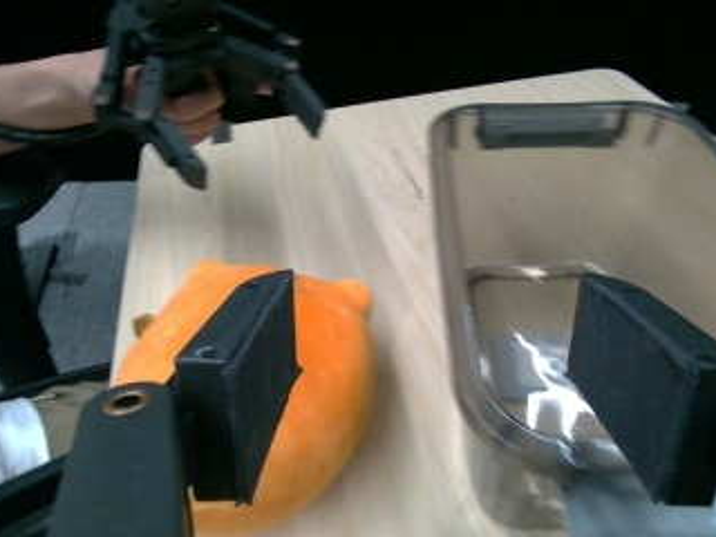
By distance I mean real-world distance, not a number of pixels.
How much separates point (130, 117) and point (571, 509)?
28.9 centimetres

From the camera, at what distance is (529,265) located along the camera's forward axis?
1.255ft

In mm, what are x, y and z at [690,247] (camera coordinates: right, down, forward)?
(200, -13, 279)

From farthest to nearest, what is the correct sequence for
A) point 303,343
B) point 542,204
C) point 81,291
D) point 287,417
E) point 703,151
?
1. point 81,291
2. point 542,204
3. point 703,151
4. point 303,343
5. point 287,417

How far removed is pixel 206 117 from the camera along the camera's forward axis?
36.3 cm

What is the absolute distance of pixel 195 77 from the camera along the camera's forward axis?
33.9 centimetres

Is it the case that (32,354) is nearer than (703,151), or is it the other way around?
(703,151)

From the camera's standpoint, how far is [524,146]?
32.0cm

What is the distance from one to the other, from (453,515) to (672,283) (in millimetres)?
199

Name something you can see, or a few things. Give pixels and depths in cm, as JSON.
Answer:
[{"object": "plush", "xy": [325, 345], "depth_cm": 23.9}]

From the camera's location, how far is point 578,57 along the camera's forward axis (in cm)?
129.9

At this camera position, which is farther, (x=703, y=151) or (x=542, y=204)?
(x=542, y=204)

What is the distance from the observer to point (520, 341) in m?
0.333

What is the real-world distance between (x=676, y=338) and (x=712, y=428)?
0.044 ft

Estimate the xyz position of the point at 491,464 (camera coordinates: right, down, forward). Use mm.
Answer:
(57, 84, 206)

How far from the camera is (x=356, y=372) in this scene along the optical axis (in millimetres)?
243

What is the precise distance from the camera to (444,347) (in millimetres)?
334

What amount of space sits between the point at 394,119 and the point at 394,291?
0.267 meters
